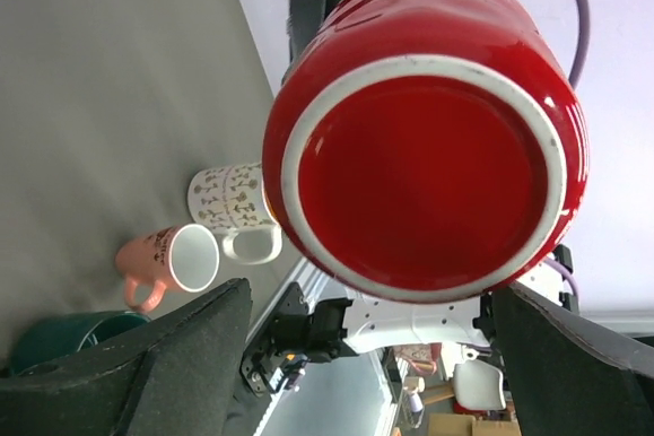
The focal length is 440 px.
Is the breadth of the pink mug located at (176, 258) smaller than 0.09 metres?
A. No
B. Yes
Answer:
B. Yes
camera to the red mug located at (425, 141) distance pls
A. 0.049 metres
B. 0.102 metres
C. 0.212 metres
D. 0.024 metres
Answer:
B. 0.102 metres
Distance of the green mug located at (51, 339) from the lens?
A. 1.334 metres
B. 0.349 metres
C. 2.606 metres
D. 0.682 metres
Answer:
B. 0.349 metres
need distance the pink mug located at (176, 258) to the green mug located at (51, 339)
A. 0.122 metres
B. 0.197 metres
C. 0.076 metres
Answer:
A. 0.122 metres
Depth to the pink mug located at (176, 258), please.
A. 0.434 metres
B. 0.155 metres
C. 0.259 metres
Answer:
A. 0.434 metres
